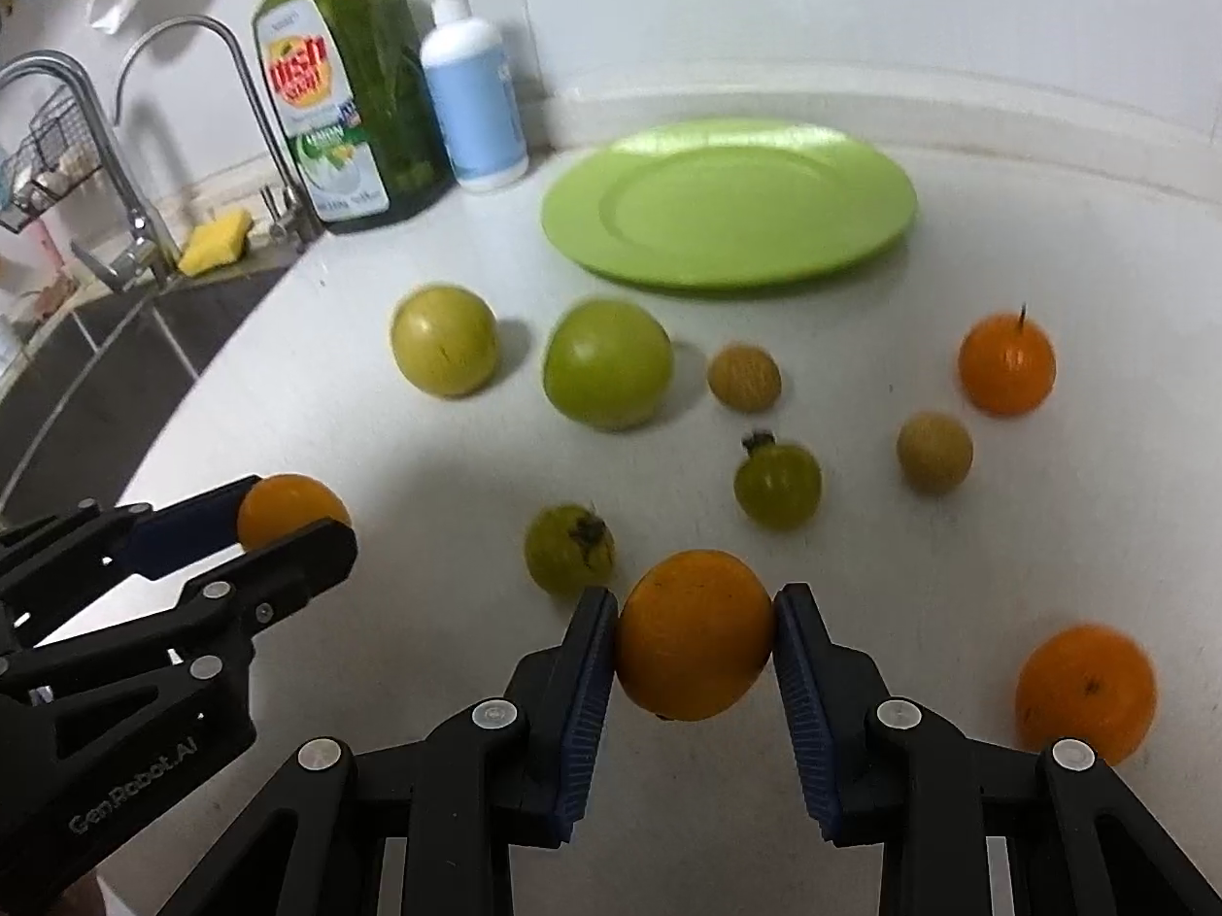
Input: Is the yellow apple seen at <446, 354> to the left or right of the green plate seen at <730, 205> in the image?
Output: left
Input: Robot gripper fingers open to 80 millimetres: is the green apple seen at <606, 375> too wide to fit between them?
Output: no
Input: Is the green plate seen at <730, 205> supposed to come closer to the camera or go farther from the camera to get to the yellow apple seen at <446, 354>?
Output: closer
Input: In the camera view, which way is the stemmed tangerine from the yellow apple seen at <446, 354>: left or right?
Output: right
Input: Compared with the green plate seen at <730, 205>, is the stemmed tangerine farther from the camera or closer to it?
Output: closer
Input: Using the wrist camera's axes, express the position of the green apple seen at <606, 375> relative to the green plate seen at <730, 205> as left/right, up/down and forward/back distances.
Output: left: 53 millimetres / down: 120 millimetres / back: 137 millimetres
Input: From what you can see on screen, is the green plate seen at <730, 205> up or down from the yellow apple seen at <446, 354>?
Output: up
